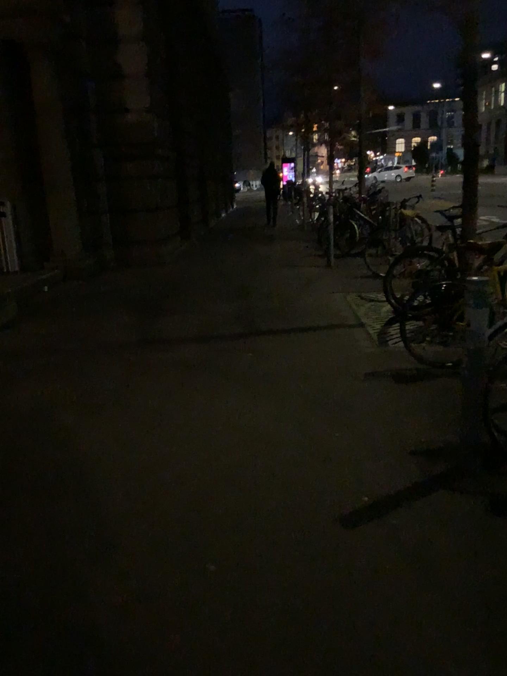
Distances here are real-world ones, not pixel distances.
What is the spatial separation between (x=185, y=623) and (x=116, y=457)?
1.25 m

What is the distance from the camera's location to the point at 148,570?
210 cm

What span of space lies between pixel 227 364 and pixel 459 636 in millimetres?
2765

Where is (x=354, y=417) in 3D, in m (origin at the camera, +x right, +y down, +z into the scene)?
(0.61, 0.52, 3.38)

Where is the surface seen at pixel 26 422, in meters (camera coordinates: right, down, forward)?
(-1.37, 0.56, 3.40)

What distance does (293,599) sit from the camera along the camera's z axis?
194 cm

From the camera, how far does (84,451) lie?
303cm

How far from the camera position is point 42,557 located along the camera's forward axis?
2186 mm

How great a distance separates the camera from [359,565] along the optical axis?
2104 millimetres

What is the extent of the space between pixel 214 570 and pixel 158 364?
241 cm

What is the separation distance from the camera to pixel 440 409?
350 cm

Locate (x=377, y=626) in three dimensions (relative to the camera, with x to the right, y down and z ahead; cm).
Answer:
(41, 96, 182)

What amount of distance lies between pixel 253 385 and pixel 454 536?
188cm

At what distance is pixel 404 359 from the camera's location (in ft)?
14.5

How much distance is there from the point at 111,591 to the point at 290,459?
117cm

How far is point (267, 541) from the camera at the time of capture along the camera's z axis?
2.26 m

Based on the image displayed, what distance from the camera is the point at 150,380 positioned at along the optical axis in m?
4.02

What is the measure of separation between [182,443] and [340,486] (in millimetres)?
919
